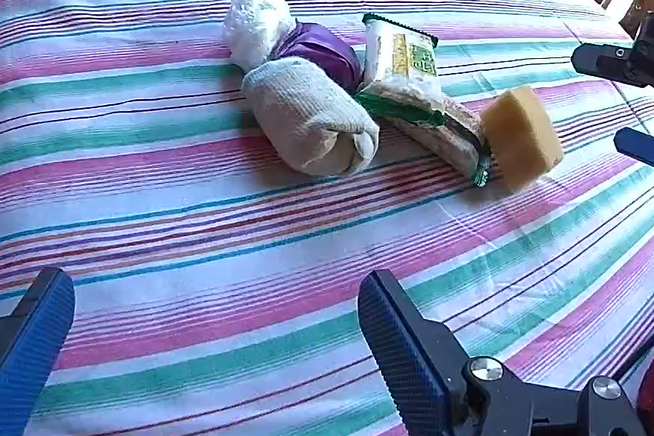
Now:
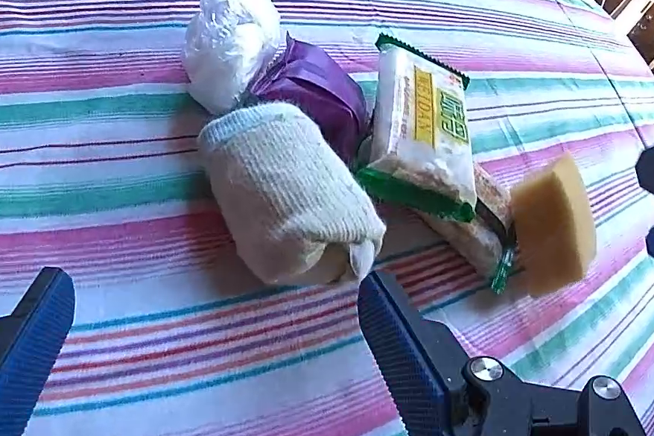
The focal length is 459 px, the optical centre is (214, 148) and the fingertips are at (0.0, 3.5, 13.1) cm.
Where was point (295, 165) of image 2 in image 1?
[310, 87]
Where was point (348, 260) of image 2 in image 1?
[354, 148]
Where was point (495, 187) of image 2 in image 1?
[468, 112]
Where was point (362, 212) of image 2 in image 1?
[360, 115]
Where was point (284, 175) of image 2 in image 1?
[303, 93]
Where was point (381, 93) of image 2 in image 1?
[368, 51]
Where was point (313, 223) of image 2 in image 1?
[327, 119]
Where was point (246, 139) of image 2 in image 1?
[275, 76]
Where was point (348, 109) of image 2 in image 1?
[345, 60]
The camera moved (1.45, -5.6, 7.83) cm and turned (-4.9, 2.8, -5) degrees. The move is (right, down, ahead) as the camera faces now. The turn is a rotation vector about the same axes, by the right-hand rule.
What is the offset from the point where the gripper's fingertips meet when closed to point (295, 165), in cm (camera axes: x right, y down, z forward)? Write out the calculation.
Same point in image 1: (310, 87)
Lens distortion: small
Without the rotation = (310, 87) rotated by (4.9, -2.8, 5) degrees = (295, 55)
Disparity in y = 55 - 165 = -110 px
Pixels from centre = 55 - 148 = -93 px
Depth = (focal length * move down - pixels from centre * move ahead) / disparity = (459 * (-5.6) - (-93) * 7.83) / (-110) = (-2570.4 - (-728.19)) / (-110) = -1842.21 / (-110) = 16.7 cm
Right of the camera = (x - centre x) * depth / focal length = (295 - 214) * 16.7 / 459 = 2.9 cm
Down from the camera = (y - centre y) * depth / focal length = (165 - 148) * 16.7 / 459 = 0.6 cm
Offset = (right, down, depth) - fingertips = (2.9, 0.6, 16.7) - (0.0, 3.5, 13.1) = (2.9, -2.9, 3.6) cm
Between the fingers? no
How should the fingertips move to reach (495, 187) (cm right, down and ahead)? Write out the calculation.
Same point in image 1: (468, 112)
Lens distortion: too large to triangulate
Depth by eye ≈ 21.4 cm
Right of the camera ≈ 15.2 cm
Down from the camera ≈ 2.1 cm
Offset = (right, down, depth) - fingertips = (15.2, 2.1, 21.4) - (0.0, 3.5, 13.1) = (15.2, -1.4, 8.3) cm
Between the fingers? no
